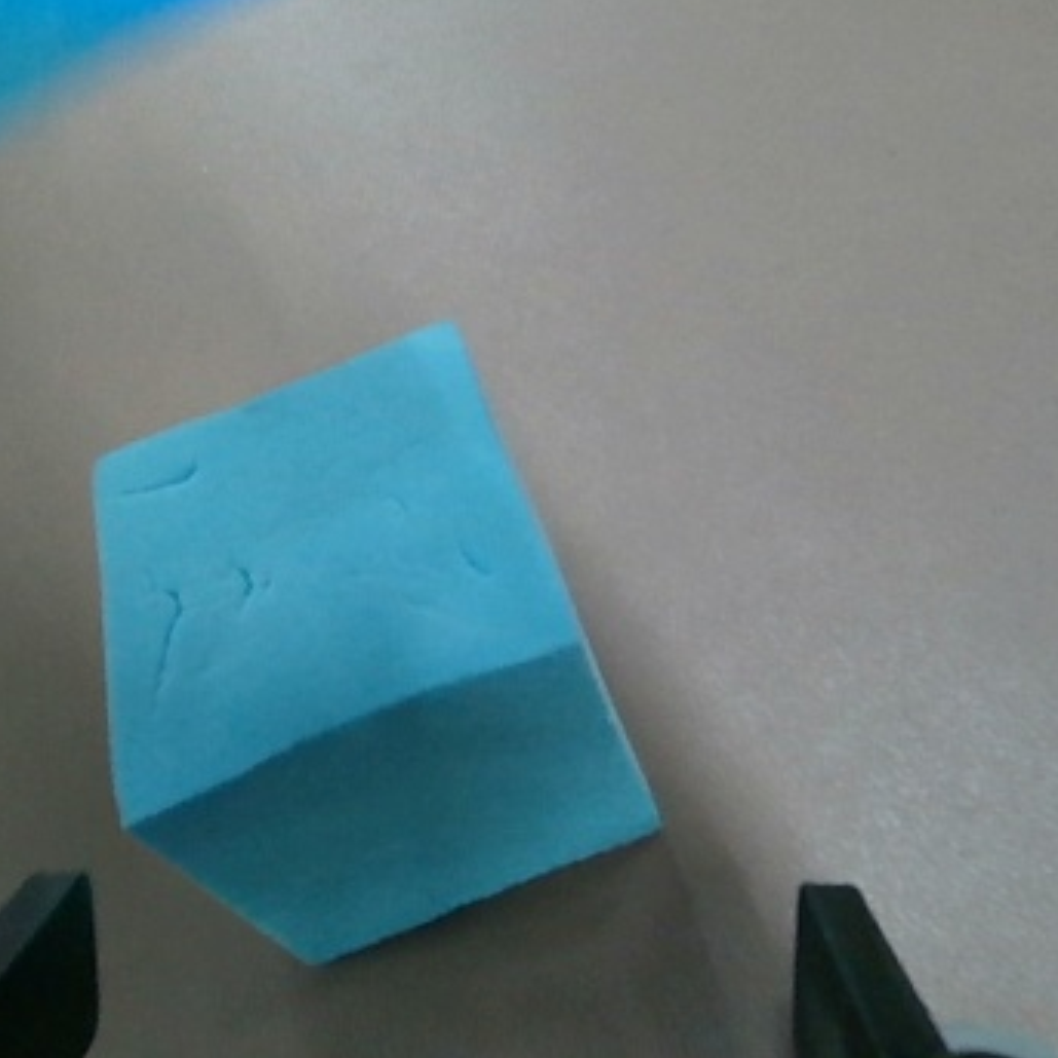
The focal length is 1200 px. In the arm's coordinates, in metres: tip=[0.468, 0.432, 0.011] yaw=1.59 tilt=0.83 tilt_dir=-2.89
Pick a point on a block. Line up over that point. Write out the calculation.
Block: pixel (365, 732)
Where the gripper would land: (496, 952)
Gap right in the image ≈ 0.001 m
Gap up in the image ≈ 0.007 m
Image right, in the arm's axes = (cos(yaw), sin(yaw)) = (cos(1.59), sin(1.59)) = (-0.019, 1.000)
Image up, in the arm's axes = (-sin(yaw), cos(yaw)) = (-1.000, -0.019)
Move = gap right * image right + gap up * image up = 0.001 * (-0.019, 1.000) + 0.007 * (-1.000, -0.019) = (-0.007, 0.001) m
New position = tip + move = (0.468, 0.432) + (-0.007, 0.001) = (0.461, 0.433) m
Distance to move = sqrt((-0.007)^2 + 0.001^2) = 0.007 m
Lined up to begin with (within 0.02 m)? 0.007 < 0.02, so yes
